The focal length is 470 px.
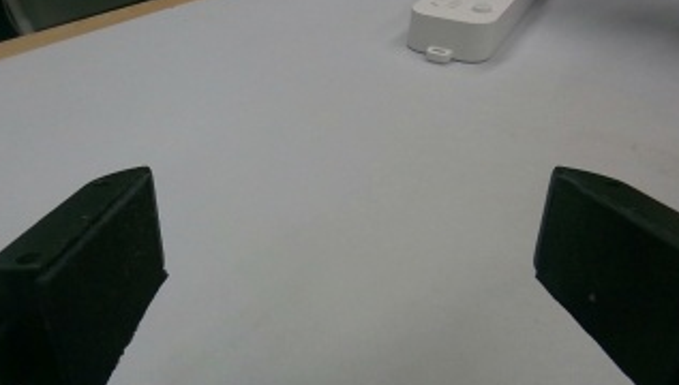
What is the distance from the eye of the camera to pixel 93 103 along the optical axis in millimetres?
339

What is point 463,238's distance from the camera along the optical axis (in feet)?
0.76

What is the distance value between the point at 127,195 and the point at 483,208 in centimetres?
19.9

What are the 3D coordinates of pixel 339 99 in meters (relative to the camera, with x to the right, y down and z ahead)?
(0.000, -0.066, 0.337)

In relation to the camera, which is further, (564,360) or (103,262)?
(564,360)

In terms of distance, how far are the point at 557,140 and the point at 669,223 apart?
0.23m

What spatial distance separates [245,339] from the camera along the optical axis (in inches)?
7.44

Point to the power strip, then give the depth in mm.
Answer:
(480, 5), 378 mm

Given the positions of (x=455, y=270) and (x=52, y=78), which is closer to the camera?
(x=455, y=270)

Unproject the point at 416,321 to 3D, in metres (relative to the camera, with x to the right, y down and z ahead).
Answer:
(0.032, 0.055, 0.195)

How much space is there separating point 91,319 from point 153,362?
4.81 inches

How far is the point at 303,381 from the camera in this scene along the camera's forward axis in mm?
174

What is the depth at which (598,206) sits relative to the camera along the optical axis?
0.283 ft

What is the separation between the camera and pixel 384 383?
0.17 metres

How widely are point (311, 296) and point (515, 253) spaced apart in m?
0.10

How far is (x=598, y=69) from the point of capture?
36.3cm

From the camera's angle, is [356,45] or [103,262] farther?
[356,45]

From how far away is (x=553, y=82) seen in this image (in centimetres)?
35.0
